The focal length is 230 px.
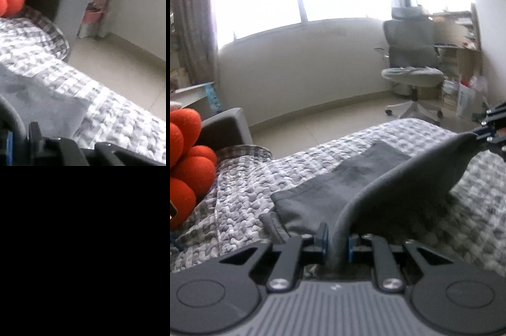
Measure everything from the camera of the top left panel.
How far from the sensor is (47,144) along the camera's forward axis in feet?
0.33

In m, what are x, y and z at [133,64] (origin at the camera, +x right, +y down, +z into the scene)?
(0.458, -0.161, 2.017)

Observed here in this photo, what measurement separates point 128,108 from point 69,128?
0.621ft

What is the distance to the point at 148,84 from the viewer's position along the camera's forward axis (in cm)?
175.2

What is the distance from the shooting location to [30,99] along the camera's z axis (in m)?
0.33

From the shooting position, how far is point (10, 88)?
0.34 metres

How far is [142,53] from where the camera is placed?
222.5cm

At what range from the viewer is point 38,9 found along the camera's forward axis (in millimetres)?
782

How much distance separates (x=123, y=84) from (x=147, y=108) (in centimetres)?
27.0

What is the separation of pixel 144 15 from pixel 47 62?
6.080 ft

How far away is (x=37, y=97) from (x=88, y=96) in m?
0.13

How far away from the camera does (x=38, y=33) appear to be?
71.9 centimetres

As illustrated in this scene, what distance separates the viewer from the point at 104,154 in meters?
0.08

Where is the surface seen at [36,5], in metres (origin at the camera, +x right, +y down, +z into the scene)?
(-0.161, -0.282, 0.783)

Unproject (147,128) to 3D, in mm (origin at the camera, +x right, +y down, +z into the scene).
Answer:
(123, 84, 412)

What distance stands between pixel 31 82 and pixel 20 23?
0.40 meters

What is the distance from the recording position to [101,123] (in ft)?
1.26
